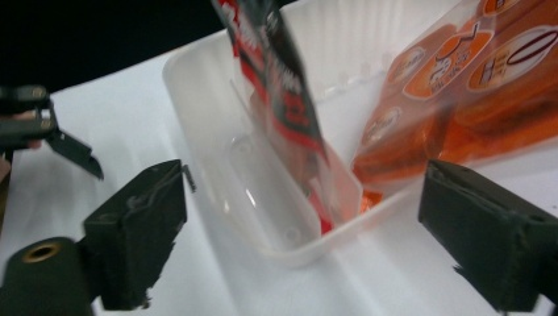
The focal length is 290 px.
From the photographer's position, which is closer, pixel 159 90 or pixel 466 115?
pixel 466 115

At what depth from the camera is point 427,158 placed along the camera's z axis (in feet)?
0.51

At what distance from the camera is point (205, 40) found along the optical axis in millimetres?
194

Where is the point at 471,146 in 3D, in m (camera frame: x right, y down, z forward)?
(0.091, -0.006, 0.133)

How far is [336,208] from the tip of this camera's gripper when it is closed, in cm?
4.6

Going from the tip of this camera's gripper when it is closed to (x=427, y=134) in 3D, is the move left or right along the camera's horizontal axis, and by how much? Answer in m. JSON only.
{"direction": "right", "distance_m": 0.072}

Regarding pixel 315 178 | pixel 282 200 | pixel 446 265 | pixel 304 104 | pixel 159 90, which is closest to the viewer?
pixel 304 104

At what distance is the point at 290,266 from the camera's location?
0.18 meters

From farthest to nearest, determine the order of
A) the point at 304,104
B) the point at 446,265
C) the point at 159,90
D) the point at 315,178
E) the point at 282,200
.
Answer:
the point at 159,90
the point at 282,200
the point at 446,265
the point at 315,178
the point at 304,104

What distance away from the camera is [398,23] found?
0.839ft

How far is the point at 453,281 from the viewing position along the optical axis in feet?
0.55

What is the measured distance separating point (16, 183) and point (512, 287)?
35.4cm

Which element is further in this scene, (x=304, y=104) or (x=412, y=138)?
(x=412, y=138)

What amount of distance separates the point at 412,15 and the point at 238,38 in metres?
0.18

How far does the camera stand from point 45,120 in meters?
0.18

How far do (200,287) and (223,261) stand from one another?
0.83 inches

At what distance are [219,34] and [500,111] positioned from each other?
167 millimetres

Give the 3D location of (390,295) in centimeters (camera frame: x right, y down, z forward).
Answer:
(6.6, 8.1, 16.7)

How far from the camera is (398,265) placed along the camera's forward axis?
0.18 m

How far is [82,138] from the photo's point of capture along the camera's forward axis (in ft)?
0.94

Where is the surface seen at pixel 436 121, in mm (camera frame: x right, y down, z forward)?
(84, -19, 150)

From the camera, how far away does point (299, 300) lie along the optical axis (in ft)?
0.57

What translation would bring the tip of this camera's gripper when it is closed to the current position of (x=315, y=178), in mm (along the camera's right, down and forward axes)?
(10, 2, 30)

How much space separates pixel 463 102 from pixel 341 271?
11.8 cm

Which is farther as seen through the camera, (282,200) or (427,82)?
(282,200)

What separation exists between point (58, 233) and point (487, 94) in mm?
300

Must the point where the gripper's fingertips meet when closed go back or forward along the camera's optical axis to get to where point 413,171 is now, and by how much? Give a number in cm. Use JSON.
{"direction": "forward", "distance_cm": 4.7}
